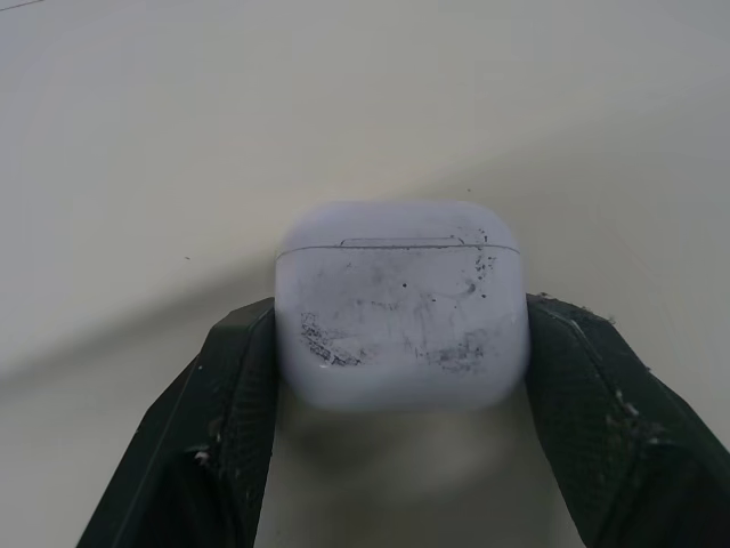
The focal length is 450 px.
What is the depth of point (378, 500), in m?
0.090
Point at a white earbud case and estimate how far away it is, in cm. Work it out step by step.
Position in the image: (399, 304)
Edge pixels: (275, 308), (524, 303)
Size in pixels = sqrt((524 - 275)**2 + (308 - 303)**2) = 249 px
Physical size ~ 4.8 cm
Distance from the camera = focal length * physical size / size in pixels = 450 * 4.8 / 249 = 8.7 cm
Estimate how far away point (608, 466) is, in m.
0.063
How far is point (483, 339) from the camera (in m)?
0.081
